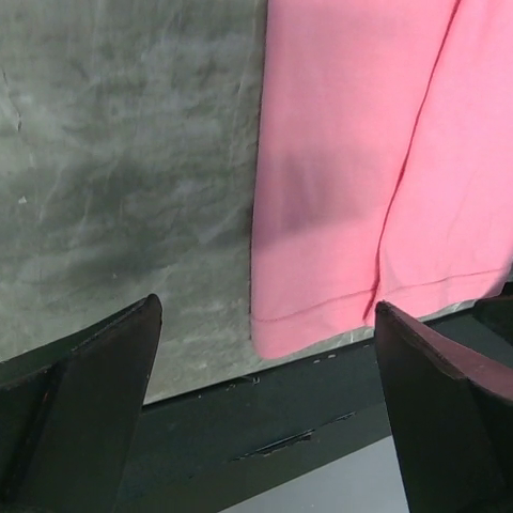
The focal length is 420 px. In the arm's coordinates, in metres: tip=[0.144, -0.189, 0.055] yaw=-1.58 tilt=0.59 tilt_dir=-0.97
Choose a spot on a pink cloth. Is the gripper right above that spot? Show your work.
Pink cloth: at (418, 120)
Going straight down, the gripper lands at: (218, 248)
Offset right in the picture ≈ 0.103 m
Offset up in the picture ≈ 0.045 m
Picture right, in the arm's axes = (cos(yaw), sin(yaw)) = (cos(-1.58), sin(-1.58)) = (-0.009, -1.000)
Picture up, in the arm's axes = (-sin(yaw), cos(yaw)) = (1.000, -0.009)
Move = offset right × picture right + offset up × picture up = 0.103 × (-0.009, -1.000) + 0.045 × (1.000, -0.009) = (0.044, -0.103) m
Goal = tip + move = (0.144, -0.189) + (0.044, -0.103) = (0.188, -0.292) m
Distance to move = √(0.044² + (-0.103)²) = 0.112 m
Lined up (within 0.02 m)? 0.112 ≥ 0.02, so no
